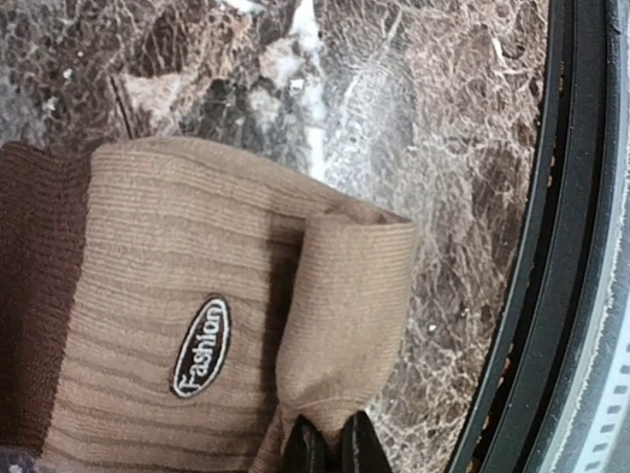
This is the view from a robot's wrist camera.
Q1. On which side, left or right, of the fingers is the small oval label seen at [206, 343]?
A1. Left.

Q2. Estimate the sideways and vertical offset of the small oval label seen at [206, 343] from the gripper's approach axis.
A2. Left: 30 millimetres, up: 21 millimetres.

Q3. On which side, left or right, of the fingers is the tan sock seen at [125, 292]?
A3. Left.

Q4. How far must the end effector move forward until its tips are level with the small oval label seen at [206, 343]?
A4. 8 millimetres.

